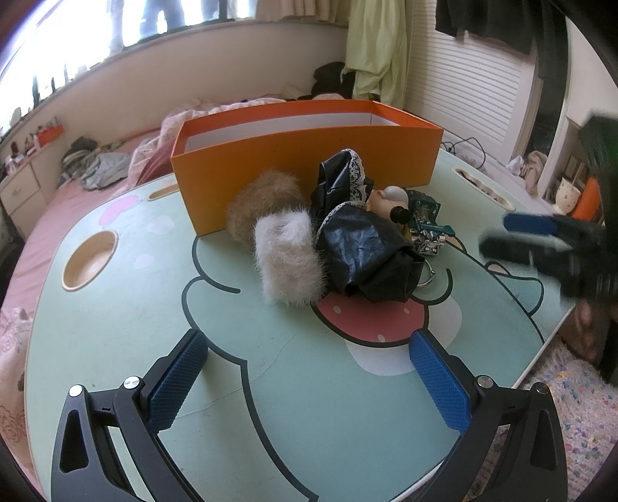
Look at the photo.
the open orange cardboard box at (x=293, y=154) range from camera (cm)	14.2
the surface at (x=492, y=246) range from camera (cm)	16.0
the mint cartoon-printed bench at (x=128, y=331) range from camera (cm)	10.8
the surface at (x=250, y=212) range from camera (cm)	12.8
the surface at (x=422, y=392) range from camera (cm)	9.1
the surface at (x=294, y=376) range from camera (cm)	9.9
